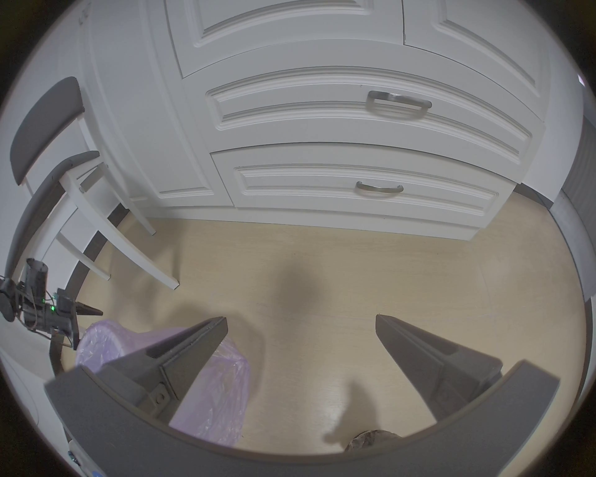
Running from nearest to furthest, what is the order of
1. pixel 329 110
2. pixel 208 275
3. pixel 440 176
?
pixel 329 110
pixel 440 176
pixel 208 275

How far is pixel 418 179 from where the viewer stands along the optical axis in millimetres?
289

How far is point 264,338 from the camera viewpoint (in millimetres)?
319

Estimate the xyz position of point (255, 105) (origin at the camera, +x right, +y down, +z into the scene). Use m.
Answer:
(-0.076, -0.243, 0.237)

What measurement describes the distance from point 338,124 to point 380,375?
1.592ft

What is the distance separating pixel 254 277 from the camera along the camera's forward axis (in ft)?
1.369

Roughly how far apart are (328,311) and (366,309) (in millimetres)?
86

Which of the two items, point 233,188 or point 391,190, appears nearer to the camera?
point 391,190

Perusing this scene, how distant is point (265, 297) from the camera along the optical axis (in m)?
0.378

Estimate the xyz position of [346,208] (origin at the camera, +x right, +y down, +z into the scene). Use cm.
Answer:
(12.6, -7.9, 40.3)

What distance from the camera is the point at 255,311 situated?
1.181 feet

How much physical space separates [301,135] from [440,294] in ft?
1.627

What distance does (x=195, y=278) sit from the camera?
430 millimetres

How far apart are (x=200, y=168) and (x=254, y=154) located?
17.4 cm

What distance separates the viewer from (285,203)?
430 millimetres

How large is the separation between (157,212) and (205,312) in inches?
23.08

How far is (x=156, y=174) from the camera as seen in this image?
1.352 ft

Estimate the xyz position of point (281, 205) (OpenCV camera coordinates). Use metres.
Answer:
(-0.045, -0.093, 0.439)

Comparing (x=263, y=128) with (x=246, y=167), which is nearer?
(x=263, y=128)

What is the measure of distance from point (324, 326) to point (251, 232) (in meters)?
0.358

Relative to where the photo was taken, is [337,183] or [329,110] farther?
[337,183]

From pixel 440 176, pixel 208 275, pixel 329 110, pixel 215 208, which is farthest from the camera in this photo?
pixel 215 208

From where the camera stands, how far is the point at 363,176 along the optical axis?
322 millimetres
